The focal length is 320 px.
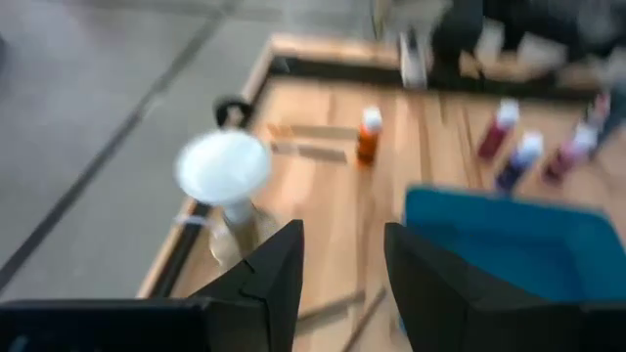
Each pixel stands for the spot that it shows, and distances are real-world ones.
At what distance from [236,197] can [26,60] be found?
295.8cm

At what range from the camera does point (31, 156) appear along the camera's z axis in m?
1.687

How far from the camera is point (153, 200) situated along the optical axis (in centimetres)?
150.9

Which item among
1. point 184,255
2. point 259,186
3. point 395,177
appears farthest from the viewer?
point 395,177

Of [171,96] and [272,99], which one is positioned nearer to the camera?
[272,99]

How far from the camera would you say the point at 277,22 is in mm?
2661

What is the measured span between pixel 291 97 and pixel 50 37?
289.0 cm

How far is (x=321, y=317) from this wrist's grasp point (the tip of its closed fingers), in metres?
0.310

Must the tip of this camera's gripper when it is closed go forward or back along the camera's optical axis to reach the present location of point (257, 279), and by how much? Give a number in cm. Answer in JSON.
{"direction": "back", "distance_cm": 4.3}

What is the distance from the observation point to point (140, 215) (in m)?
1.458

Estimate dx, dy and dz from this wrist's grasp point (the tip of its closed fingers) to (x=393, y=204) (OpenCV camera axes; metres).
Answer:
(0.110, 0.021, 0.379)

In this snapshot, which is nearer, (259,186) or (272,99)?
(259,186)

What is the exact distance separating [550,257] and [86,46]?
3072 mm

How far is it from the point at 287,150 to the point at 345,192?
0.442 feet

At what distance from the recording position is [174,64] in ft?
7.404

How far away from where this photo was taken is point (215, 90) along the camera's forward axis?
6.771 ft

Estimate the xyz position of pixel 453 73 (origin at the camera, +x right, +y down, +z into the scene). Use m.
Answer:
(0.300, -0.229, 0.687)

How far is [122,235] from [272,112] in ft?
3.781

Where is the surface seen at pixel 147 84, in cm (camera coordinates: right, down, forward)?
(-112.5, -63.1, 210.0)

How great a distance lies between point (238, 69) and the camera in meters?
2.215

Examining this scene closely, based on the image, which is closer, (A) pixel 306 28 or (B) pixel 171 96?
(B) pixel 171 96

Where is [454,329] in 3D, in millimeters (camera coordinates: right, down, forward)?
(28, 30, 63)

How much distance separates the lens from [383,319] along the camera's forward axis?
0.381 m

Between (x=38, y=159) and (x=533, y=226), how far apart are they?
85.83 inches

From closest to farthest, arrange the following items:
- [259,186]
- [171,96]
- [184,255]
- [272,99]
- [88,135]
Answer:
[259,186], [184,255], [272,99], [88,135], [171,96]

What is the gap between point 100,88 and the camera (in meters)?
2.073

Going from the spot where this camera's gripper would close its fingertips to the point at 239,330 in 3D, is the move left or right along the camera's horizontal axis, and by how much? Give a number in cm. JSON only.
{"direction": "left", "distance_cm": 2.1}
